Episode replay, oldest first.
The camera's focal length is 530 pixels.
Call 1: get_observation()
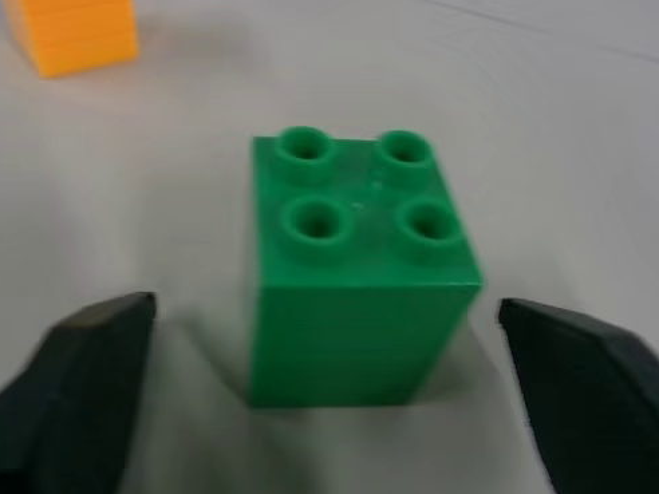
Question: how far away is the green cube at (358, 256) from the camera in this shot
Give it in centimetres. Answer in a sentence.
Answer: The z-distance from the camera to the green cube at (358, 256) is 7.9 cm.

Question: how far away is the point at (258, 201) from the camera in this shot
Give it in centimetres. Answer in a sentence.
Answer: The camera's distance to the point at (258, 201) comes out to 8.5 cm.

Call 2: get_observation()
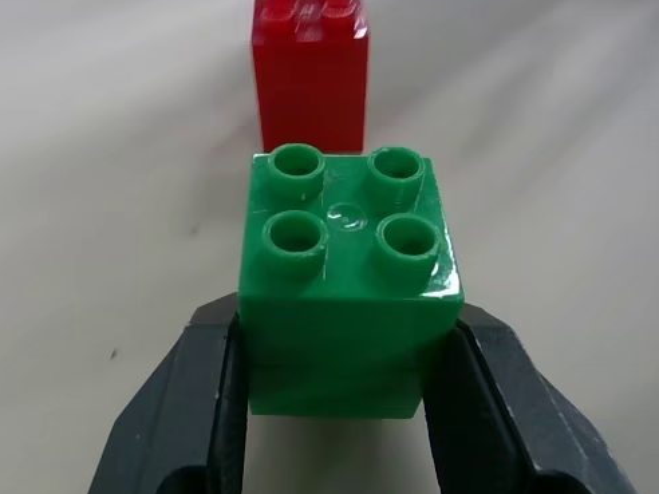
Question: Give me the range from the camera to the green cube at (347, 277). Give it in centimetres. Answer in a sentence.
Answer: The scene depth at the green cube at (347, 277) is 7.9 cm.

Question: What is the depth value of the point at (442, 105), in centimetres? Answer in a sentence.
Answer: As far as I can tell, the point at (442, 105) is 19.0 cm from the camera.

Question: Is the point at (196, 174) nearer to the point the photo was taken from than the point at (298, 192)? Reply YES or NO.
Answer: NO

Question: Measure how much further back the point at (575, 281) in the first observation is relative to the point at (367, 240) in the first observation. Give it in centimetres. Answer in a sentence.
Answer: With the point at (367, 240) in the first observation set to zero depth, the point at (575, 281) in the first observation sits at 3.9 cm.

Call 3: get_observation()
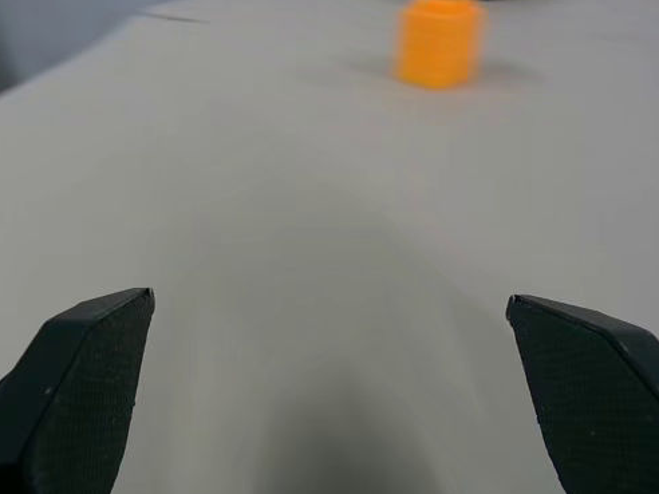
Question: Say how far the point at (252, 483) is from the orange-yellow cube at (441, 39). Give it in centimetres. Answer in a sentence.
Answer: As the crow flies, the point at (252, 483) to the orange-yellow cube at (441, 39) is 24.5 cm.

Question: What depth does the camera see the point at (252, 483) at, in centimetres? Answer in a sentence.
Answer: The camera sees the point at (252, 483) at a depth of 11.2 cm.

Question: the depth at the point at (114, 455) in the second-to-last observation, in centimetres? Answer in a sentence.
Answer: The depth of the point at (114, 455) in the second-to-last observation is 5.9 cm.

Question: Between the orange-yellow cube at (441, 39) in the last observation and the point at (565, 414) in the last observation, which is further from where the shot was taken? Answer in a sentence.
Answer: Ranking the point at (565, 414) in the last observation and the orange-yellow cube at (441, 39) in the last observation by depth, the farther comes out as the orange-yellow cube at (441, 39) in the last observation.

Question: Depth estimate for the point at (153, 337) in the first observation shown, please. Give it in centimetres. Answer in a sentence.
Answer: From the lens, the point at (153, 337) in the first observation shown is about 10.0 cm away.

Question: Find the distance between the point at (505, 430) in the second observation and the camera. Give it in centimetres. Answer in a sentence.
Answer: The camera sees the point at (505, 430) in the second observation at a depth of 6.3 cm.

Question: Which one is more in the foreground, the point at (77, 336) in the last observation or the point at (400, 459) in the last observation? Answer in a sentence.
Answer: Of the point at (77, 336) in the last observation and the point at (400, 459) in the last observation, the lower depth value goes to the point at (77, 336) in the last observation.

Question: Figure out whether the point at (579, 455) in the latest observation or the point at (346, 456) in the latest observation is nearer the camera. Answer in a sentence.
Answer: Checking the point at (346, 456) in the latest observation against the point at (579, 455) in the latest observation, the one with less depth is the point at (579, 455) in the latest observation.

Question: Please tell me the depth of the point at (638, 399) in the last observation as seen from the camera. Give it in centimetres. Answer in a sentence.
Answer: The point at (638, 399) in the last observation lies at roughly 6.9 cm from the camera.

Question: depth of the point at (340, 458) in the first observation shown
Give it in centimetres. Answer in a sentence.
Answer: Relative to the camera, the point at (340, 458) in the first observation shown sits at a depth of 9.1 cm.

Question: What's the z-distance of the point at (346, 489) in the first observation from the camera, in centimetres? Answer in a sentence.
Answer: The z-distance from the camera to the point at (346, 489) in the first observation is 8.7 cm.

